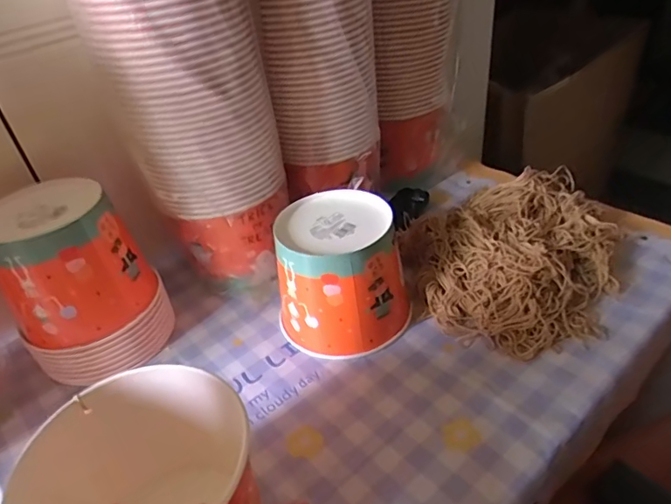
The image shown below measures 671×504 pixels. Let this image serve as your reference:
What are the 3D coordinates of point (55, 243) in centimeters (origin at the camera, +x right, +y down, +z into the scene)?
(-28.1, -0.8, 50.5)

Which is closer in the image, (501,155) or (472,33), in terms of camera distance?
(472,33)

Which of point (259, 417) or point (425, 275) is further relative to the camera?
point (425, 275)

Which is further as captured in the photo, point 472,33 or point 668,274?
point 472,33

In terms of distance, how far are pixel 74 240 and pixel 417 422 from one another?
1.288ft

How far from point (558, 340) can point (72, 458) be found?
0.472 meters

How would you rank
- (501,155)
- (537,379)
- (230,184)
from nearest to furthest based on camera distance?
(537,379) < (230,184) < (501,155)

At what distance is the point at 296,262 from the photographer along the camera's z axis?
521 millimetres

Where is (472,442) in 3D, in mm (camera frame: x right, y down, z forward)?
(128, 179, 460)

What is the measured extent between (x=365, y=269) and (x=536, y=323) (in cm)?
19.4

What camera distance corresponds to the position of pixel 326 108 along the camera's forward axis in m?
0.621

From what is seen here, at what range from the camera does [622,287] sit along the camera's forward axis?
1.948 feet

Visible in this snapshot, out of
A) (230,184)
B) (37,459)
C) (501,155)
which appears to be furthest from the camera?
(501,155)

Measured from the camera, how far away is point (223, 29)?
1.620 feet

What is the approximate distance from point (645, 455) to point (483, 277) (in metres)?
0.586

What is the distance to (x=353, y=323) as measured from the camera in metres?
0.542

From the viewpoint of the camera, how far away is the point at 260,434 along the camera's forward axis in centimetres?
49.7

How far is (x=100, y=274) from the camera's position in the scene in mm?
536

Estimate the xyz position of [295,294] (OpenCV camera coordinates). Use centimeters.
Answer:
(-4.3, 4.7, 54.3)

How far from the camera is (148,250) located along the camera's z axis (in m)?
0.786

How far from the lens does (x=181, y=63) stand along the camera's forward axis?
0.489 meters

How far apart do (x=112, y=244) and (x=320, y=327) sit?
0.242 metres

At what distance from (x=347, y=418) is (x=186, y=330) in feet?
0.828
